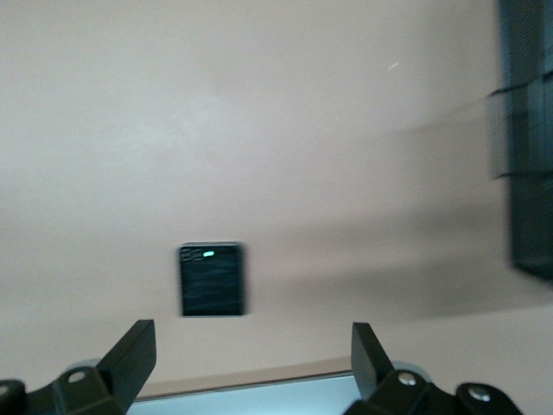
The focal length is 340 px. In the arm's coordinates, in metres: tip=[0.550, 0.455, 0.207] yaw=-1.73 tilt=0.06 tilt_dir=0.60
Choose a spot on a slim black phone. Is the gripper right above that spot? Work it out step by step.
Slim black phone: at (212, 265)
Going straight down, the gripper lands at: (275, 247)
Offset right in the picture ≈ -0.072 m
Offset up in the picture ≈ -0.021 m
Picture right, in the arm's axes = (cos(yaw), sin(yaw)) = (cos(-1.73), sin(-1.73)) = (-0.159, -0.987)
Picture up, in the arm's axes = (-sin(yaw), cos(yaw)) = (0.987, -0.159)
Move = offset right × picture right + offset up × picture up = -0.072 × (-0.159, -0.987) + (-0.021) × (0.987, -0.159) = (-0.009, 0.074) m
Target = tip + move = (0.550, 0.455) + (-0.009, 0.074) = (0.541, 0.529) m
Length of the move = √((-0.009)² + 0.074²) = 0.075 m
Lined up (within 0.02 m)? 0.075 ≥ 0.02, so no
